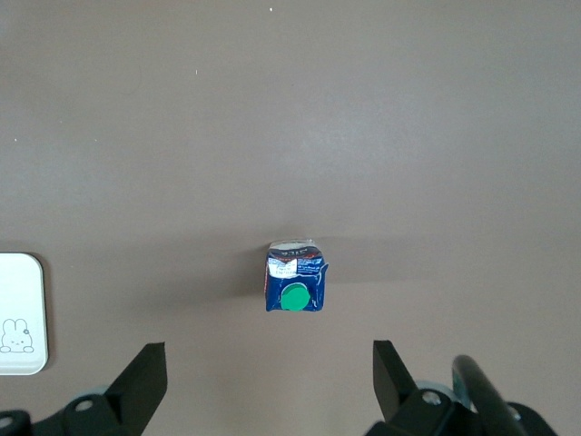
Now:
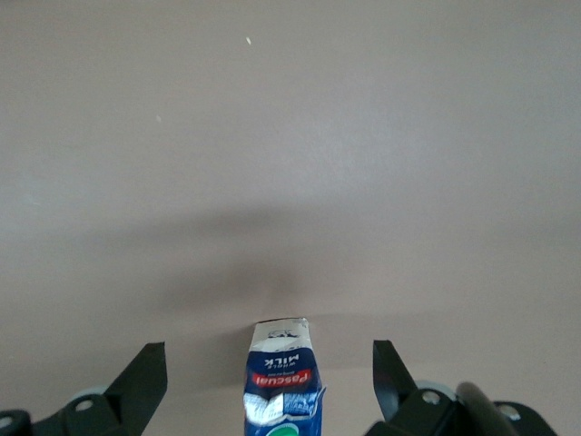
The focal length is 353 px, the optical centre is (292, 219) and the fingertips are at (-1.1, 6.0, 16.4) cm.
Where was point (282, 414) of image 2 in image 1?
[295, 273]
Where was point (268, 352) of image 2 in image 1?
[283, 249]
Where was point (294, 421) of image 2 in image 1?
[304, 278]
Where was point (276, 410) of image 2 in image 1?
[291, 269]
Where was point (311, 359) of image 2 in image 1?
[317, 250]
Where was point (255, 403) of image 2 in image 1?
[276, 264]
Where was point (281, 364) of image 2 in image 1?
[294, 253]
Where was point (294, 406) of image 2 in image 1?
[305, 268]
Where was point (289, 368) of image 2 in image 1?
[300, 254]
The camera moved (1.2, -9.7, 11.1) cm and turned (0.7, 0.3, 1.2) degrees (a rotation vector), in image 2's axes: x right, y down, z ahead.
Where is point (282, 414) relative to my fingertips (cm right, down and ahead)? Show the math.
Same point in image 1: (295, 273)
Lens distortion: small
Corrected for the turn = (295, 273) rotated by (-0.7, -0.3, -1.2) degrees = (294, 277)
Disparity in y = 277 - 414 = -137 px
Pixels from centre = 277 - 219 = 58 px
Depth = (focal length · move down - pixels from centre · move ahead) / disparity = (353 · (-9.7) - 58 · 11.1) / (-137) = (-3424.1 - 643.8) / (-137) = -4067.9 / (-137) = 29.7 cm
Right of the camera ≈ -0.9 cm
Down from the camera ≈ 16.6 cm
Offset = (right, down, depth) - fingertips = (-0.9, 16.6, 29.7) - (-1.1, 6.0, 16.4) = (0.2, 10.6, 13.3) cm
Would closing now pinch that exact spot? no
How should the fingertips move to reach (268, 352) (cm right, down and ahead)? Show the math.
Same point in image 1: (283, 249)
Lens distortion: small
Corrected for the turn = (283, 249) rotated by (-0.7, -0.3, -1.2) degrees = (282, 254)
Disparity in y = 254 - 352 = -98 px
Pixels from centre = 254 - 219 = 35 px
Depth = (focal length · move down - pixels from centre · move ahead) / disparity = (353 · (-9.7) - 35 · 11.1) / (-98) = (-3424.1 - 388.5) / (-98) = -3812.6 / (-98) = 38.9 cm
Right of the camera ≈ -2.7 cm
Down from the camera ≈ 14.8 cm
Offset = (right, down, depth) - fingertips = (-2.7, 14.8, 38.9) - (-1.1, 6.0, 16.4) = (-1.6, 8.8, 22.5) cm
Would closing now pinch that exact spot? no
